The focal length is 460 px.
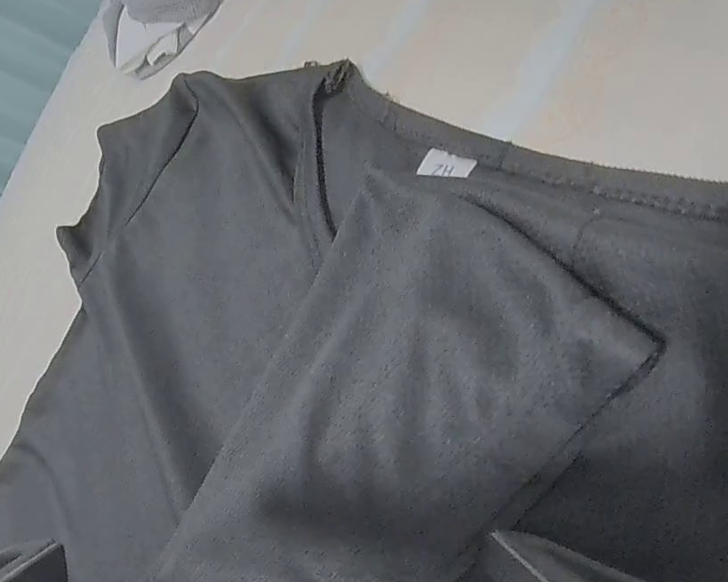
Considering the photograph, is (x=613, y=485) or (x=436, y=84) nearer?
(x=613, y=485)

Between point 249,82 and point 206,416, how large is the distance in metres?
0.183

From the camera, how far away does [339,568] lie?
11.0 cm

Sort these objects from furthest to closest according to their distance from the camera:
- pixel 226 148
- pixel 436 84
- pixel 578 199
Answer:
pixel 226 148, pixel 436 84, pixel 578 199

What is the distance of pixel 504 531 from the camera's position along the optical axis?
9.5 centimetres

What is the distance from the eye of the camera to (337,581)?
0.357ft

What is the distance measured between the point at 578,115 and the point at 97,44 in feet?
3.058

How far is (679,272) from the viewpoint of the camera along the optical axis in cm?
9.0

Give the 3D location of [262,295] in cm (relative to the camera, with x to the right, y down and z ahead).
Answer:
(-4.2, 0.2, 18.8)

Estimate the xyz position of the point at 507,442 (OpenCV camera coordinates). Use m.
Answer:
(0.033, 0.033, 0.100)

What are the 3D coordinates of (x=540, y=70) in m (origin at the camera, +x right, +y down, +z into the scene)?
(0.059, -0.071, 0.143)

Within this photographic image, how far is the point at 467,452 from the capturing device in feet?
0.342

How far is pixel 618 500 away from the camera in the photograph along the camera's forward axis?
0.085m

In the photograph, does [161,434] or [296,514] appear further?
[161,434]

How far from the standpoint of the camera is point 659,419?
0.085 m

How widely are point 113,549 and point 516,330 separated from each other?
0.719ft

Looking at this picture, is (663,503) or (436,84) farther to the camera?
(436,84)

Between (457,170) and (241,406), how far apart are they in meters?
0.117

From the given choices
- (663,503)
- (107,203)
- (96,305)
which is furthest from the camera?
(107,203)

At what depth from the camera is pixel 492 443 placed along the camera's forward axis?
102mm

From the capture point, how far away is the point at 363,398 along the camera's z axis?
124 mm

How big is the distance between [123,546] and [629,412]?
0.222 metres

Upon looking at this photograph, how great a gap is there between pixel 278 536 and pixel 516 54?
173 millimetres
